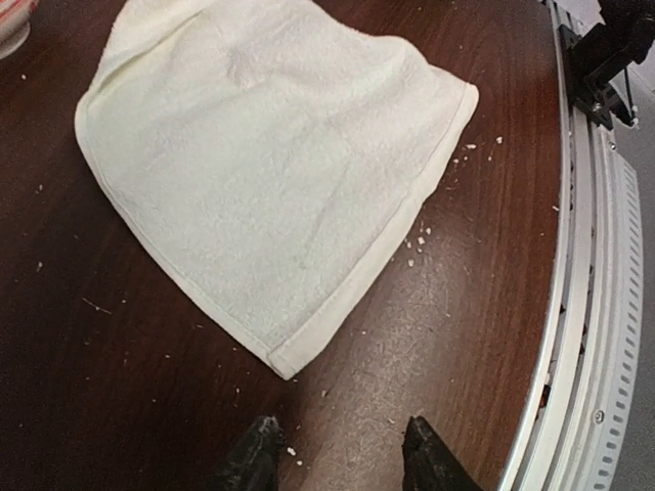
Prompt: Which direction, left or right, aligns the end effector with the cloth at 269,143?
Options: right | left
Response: left

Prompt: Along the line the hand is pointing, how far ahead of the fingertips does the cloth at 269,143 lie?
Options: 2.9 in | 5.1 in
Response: 5.1 in

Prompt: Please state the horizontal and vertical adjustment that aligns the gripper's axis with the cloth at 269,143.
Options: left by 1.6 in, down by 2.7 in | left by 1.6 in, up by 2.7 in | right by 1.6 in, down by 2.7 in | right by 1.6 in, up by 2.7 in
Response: left by 1.6 in, up by 2.7 in

